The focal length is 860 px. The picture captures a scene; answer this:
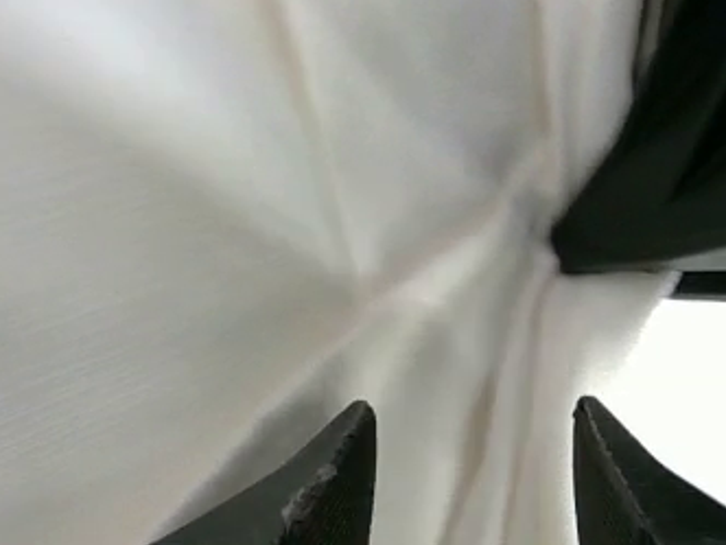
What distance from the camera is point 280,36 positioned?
16.4cm

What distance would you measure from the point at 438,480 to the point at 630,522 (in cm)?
9.0

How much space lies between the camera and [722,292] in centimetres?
17.2

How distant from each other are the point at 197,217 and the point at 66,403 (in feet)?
0.122

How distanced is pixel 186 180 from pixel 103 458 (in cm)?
4.8

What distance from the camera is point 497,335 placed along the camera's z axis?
0.187 meters

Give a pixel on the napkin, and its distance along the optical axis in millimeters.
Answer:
(92,110), 144 millimeters

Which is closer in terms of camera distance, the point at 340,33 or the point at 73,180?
the point at 73,180

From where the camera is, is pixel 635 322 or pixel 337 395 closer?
pixel 337 395

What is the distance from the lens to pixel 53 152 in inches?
5.53

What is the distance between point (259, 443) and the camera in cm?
15.6

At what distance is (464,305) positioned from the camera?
0.182 m

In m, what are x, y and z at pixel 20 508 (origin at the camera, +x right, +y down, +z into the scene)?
(-0.051, 0.036, 0.134)

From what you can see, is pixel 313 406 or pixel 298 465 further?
pixel 313 406

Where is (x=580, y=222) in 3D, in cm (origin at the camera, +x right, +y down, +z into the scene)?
(4.8, -1.1, 18.6)

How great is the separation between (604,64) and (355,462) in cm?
12.4

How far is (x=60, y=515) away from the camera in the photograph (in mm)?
137

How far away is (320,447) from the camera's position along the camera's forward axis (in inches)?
4.76
